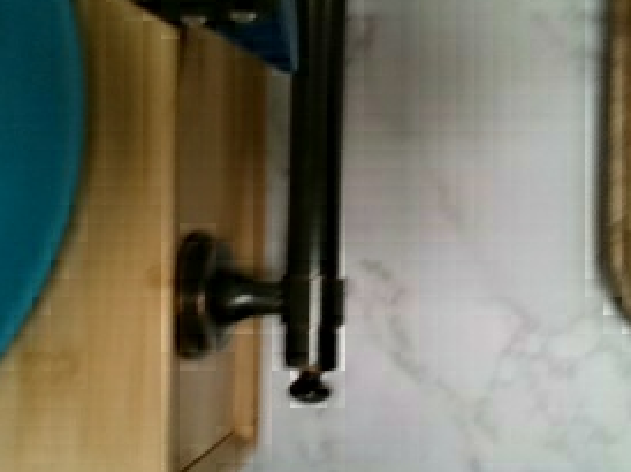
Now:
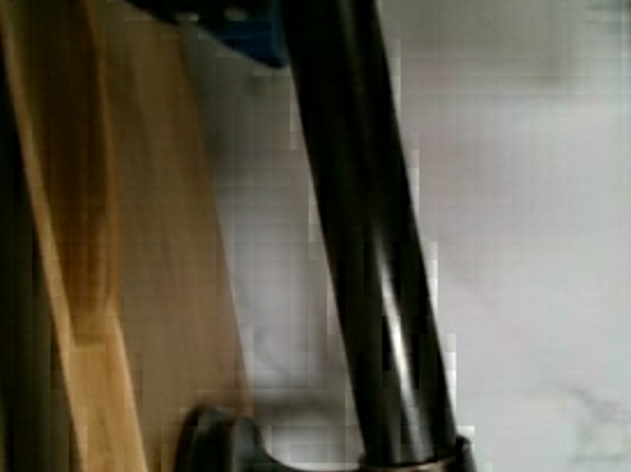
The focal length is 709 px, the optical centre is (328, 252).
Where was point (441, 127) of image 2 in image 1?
[459, 115]
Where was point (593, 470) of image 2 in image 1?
[516, 362]
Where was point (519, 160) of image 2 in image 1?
[507, 146]
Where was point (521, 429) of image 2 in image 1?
[474, 326]
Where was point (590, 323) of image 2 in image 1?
[534, 263]
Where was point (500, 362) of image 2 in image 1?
[468, 279]
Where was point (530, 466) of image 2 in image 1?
[475, 352]
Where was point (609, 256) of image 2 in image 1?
[555, 221]
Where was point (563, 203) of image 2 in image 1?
[531, 180]
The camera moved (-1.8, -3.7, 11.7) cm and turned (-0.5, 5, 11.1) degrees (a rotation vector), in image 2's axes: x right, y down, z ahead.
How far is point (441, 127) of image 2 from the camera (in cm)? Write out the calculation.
In image 1: (459, 115)
Lens distortion: small
Corrected for the turn = (459, 115) rotated by (0.5, -5, -11.1) degrees = (367, 94)
Parallax in x = 367 - 441 = -74 px
Pixels from centre = 367 - 328 = 39 px
Depth = (focal length · move right - pixels from centre · move ahead) / parallax = (709 · (-1.8) - 39 · 11.7) / (-74) = (-1276.2 - 456.3) / (-74) = -1732.5 / (-74) = 23.4 cm
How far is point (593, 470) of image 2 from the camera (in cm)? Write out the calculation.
In image 1: (516, 362)
Lens distortion: small
Corrected for the turn = (516, 362) rotated by (0.5, -5, -11.1) degrees = (468, 322)
Parallax in y = 322 - 470 = -148 px
Pixels from centre = 322 - 252 = 70 px
Depth = (focal length · move down - pixels from centre · move ahead) / parallax = (709 · (-3.7) - 70 · 11.7) / (-148) = (-2623.3 - 819) / (-148) = -3442.3 / (-148) = 23.3 cm
